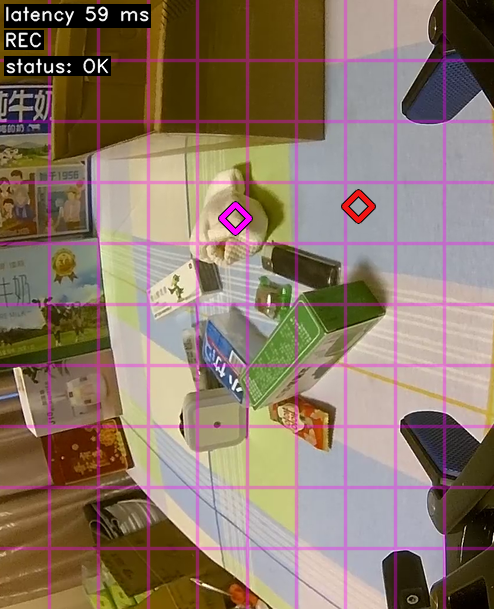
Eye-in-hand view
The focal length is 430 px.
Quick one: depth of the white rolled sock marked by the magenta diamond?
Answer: 335 mm
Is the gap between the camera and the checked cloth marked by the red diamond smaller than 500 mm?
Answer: yes
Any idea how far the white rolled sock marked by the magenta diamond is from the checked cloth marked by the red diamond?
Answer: 98 mm
